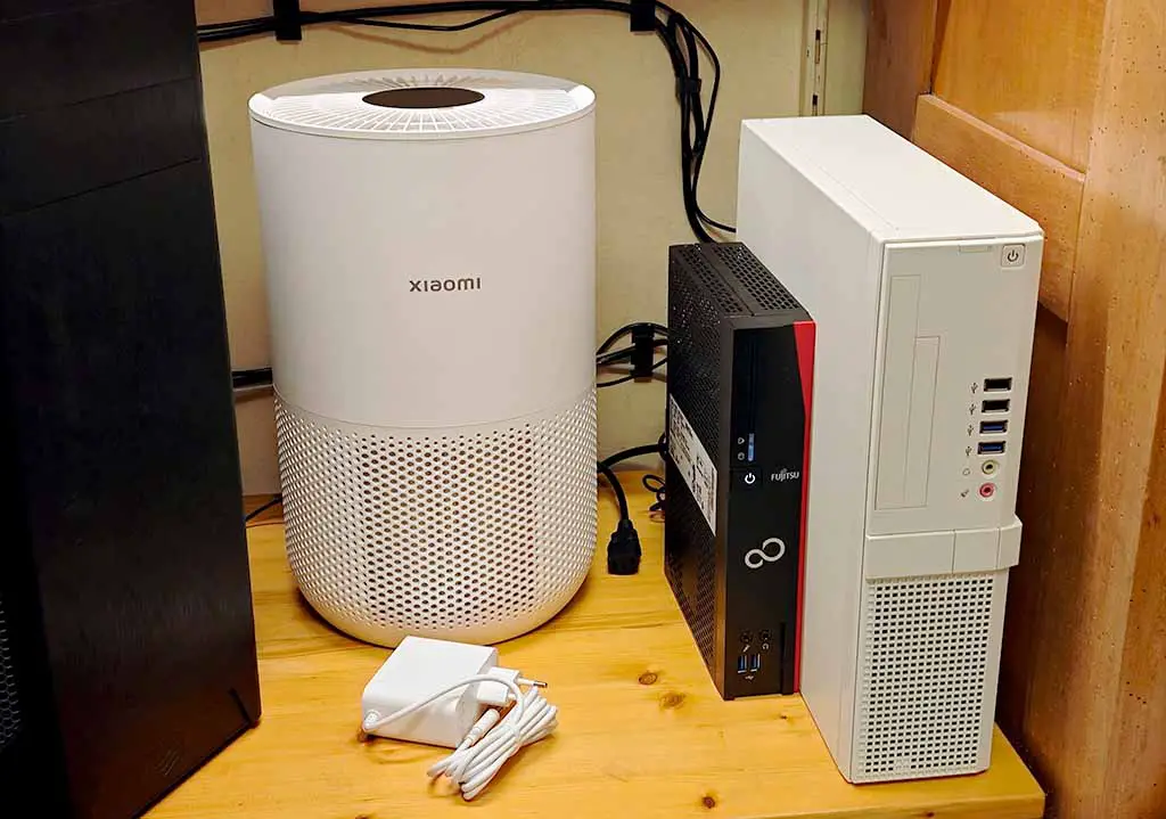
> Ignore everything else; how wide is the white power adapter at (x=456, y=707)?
0.09m
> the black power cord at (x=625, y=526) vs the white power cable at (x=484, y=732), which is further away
The black power cord
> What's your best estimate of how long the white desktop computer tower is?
0.39m
